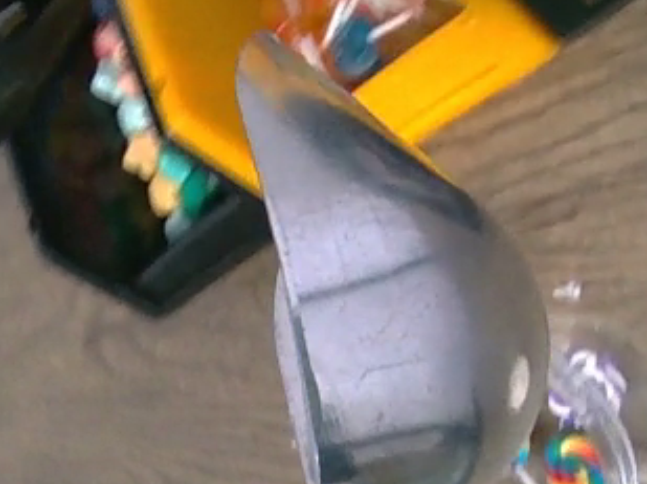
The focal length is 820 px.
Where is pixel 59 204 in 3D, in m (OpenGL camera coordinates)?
(-0.131, 0.018, -0.409)

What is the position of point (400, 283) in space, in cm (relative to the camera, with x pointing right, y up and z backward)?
(0.9, -0.5, -10.1)

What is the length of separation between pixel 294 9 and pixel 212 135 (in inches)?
2.92

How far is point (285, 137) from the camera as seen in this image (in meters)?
0.109

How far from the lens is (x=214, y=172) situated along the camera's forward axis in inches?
12.95

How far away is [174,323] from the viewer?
0.448 meters

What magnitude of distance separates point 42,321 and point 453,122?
35.0cm

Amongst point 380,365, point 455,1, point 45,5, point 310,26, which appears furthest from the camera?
point 310,26

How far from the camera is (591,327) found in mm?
283

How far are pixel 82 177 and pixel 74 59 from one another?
0.210 feet

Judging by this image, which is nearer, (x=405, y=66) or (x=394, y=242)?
(x=394, y=242)

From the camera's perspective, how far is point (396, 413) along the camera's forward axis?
0.324 feet

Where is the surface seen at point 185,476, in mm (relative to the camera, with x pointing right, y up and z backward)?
(-80, -135, -458)

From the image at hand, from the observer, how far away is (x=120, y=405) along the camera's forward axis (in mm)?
496

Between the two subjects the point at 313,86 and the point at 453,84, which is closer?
the point at 313,86

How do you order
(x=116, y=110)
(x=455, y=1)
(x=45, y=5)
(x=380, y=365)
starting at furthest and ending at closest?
(x=116, y=110) → (x=455, y=1) → (x=45, y=5) → (x=380, y=365)

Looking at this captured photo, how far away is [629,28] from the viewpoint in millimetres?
267

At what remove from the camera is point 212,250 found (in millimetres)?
364

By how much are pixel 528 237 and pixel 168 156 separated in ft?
0.616

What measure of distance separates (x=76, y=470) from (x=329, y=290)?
49.9cm

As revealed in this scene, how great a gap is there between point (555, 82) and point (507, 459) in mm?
200

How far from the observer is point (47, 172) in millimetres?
415

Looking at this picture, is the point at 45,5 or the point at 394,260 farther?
the point at 45,5
